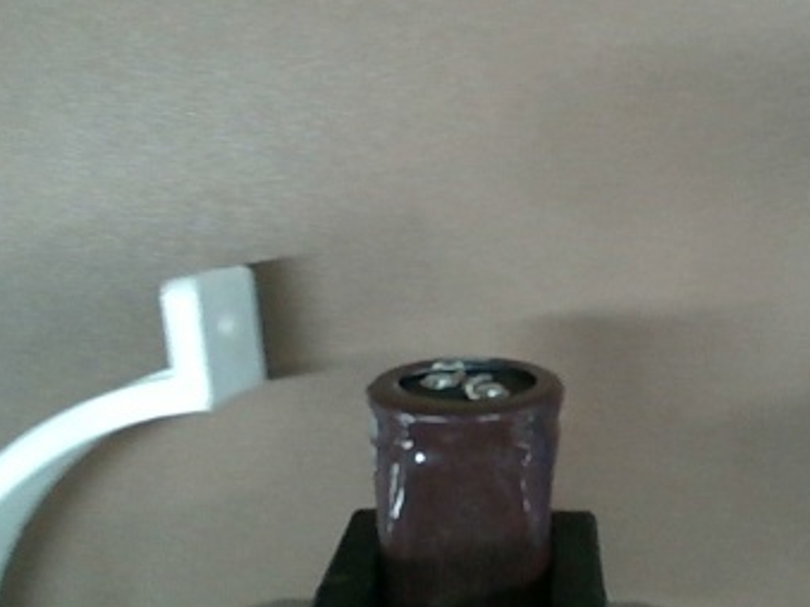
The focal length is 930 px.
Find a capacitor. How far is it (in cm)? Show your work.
Pixel: (464, 560)
Endpoints: (383, 579), (545, 579)
Span in the image = 545 − 383 = 162 px
True span ≈ 2.4 cm
Depth = focal length × true span ÷ span in the image = 930 × 2.4 ÷ 162 = 13.8 cm
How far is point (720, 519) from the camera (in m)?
0.19
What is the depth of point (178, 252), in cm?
19.5
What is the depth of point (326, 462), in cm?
19.9
